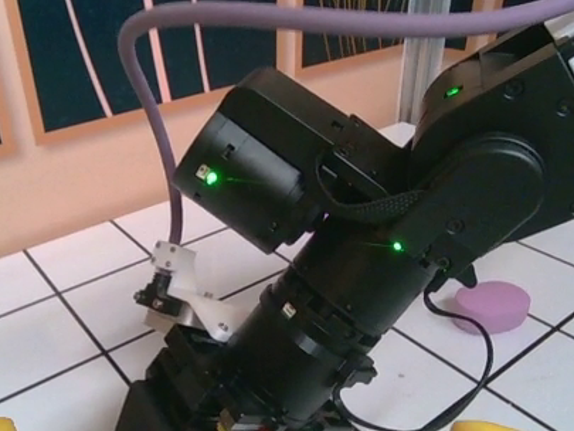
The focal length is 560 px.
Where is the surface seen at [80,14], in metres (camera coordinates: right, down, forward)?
(-0.199, -0.193, 0.528)

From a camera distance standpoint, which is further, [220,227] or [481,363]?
[220,227]

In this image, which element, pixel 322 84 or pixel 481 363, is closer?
pixel 481 363

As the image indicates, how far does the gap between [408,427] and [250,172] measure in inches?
9.02

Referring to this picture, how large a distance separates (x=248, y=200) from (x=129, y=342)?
24.9cm

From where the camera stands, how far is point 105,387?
0.393 m

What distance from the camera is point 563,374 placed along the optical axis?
0.421m

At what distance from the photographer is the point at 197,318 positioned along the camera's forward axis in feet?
0.992

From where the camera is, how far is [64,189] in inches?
22.71

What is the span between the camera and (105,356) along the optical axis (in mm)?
422

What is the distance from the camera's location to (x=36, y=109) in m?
0.530

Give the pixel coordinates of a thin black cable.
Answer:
(431,430)

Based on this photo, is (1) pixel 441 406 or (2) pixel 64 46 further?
(2) pixel 64 46

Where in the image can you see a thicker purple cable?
(145,85)

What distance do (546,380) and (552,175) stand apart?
0.267 m

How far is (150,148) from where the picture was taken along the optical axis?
2.079ft

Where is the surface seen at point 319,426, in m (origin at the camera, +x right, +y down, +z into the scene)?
(0.016, 0.107, 0.283)

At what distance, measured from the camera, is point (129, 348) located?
431 millimetres

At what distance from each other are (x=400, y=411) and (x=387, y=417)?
11 millimetres
